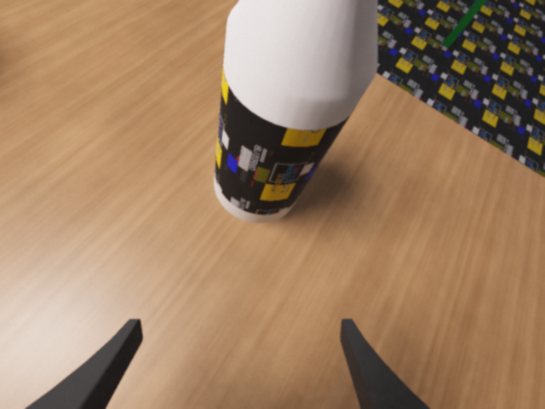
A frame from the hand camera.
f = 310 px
The z-distance from the camera to the bottle located at (287, 96) is 11.3 cm.
From the lens, the surface at (518, 374) is about 21.3 cm away.
Seen from the camera, the surface at (375, 57) lies at a depth of 12.0 cm.
A straight line from the bottle located at (287, 96) to the surface at (518, 374) would be 25.0 cm long.
The distance between the lens and the surface at (277, 270) is 20.9 cm.
